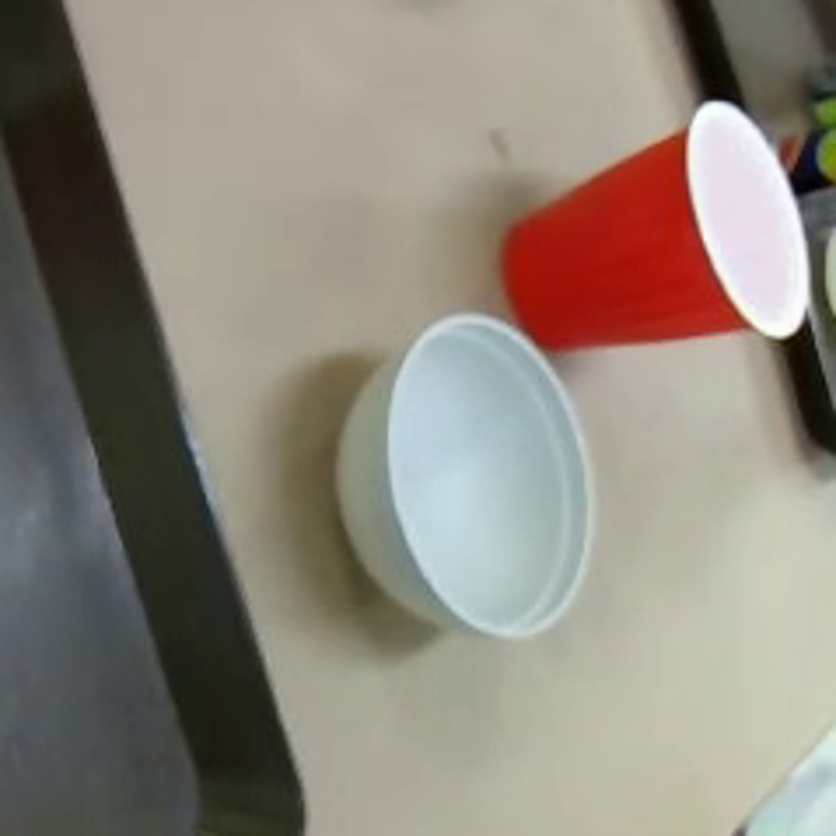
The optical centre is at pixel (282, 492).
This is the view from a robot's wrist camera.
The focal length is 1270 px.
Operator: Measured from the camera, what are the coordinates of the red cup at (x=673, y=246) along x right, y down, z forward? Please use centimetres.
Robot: [14.5, -9.2, 45.3]
